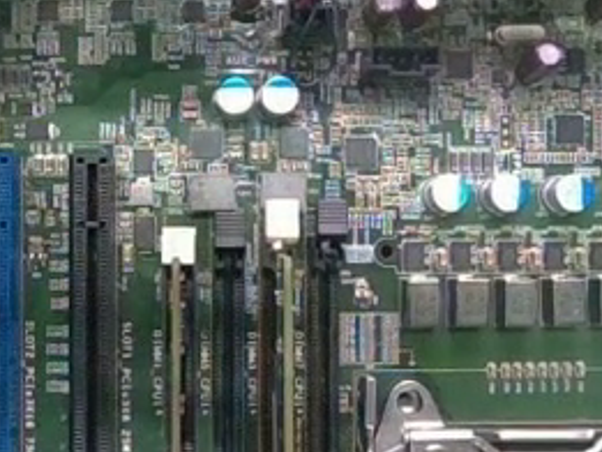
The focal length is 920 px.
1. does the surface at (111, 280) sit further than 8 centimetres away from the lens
yes
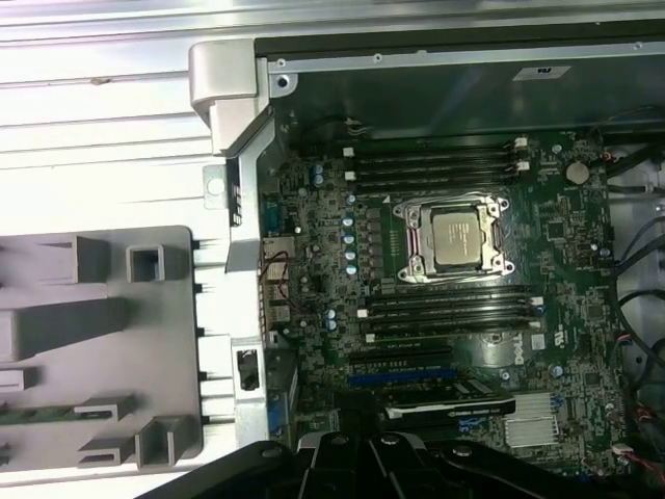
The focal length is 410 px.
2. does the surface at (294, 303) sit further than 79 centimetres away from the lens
no
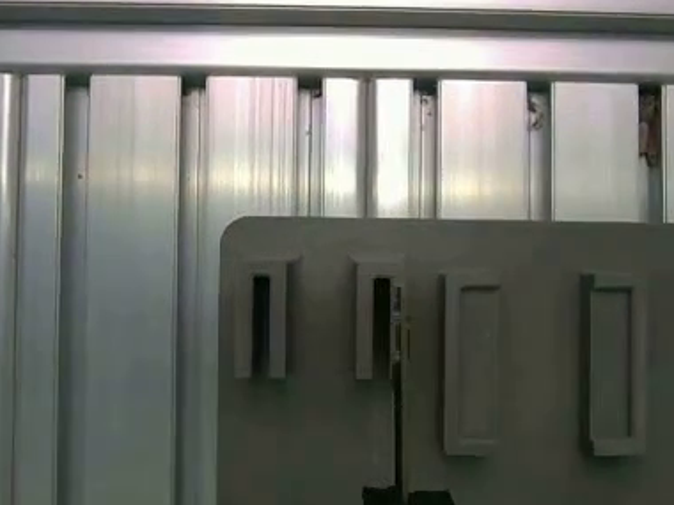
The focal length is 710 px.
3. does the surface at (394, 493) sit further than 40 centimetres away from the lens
no
